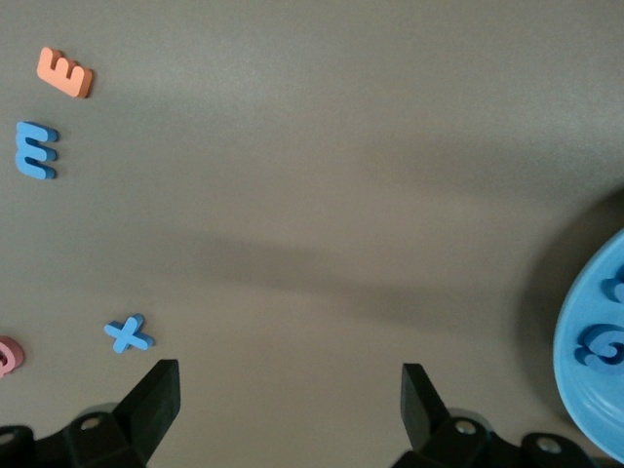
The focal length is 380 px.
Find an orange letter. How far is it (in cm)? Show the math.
Location: (57, 70)
Edge pixels: (56, 86), (71, 60)
Apparent size = sqrt((71 - 56)^2 + (86 - 60)^2) = 30 px
Actual size ≈ 2.0 cm
Depth = focal length * actual size / apparent size = 380 * 2.0 / 30 = 25.3 cm
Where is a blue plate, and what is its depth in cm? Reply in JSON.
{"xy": [590, 326], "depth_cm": 23.6}
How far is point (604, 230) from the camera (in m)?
0.223
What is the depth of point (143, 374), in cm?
31.2
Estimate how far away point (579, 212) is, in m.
0.222
